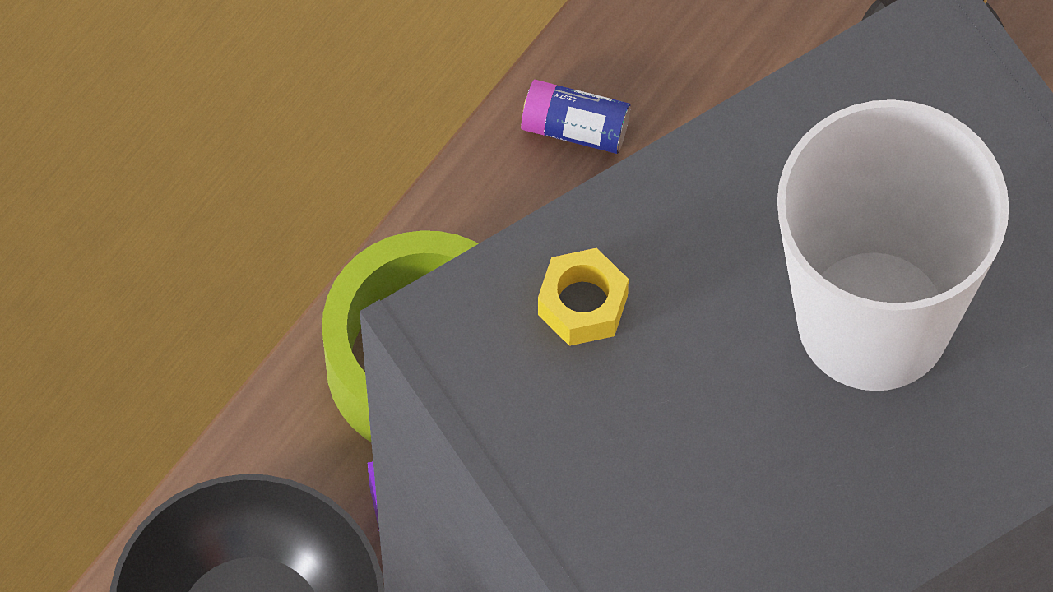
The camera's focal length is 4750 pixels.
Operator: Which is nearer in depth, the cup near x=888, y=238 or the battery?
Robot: Looks like the cup.
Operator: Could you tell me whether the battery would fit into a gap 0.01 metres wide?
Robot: No
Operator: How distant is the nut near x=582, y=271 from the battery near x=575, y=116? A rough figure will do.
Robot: About 0.5 metres.
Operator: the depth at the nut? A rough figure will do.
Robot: The nut sits about 1.9 metres away.
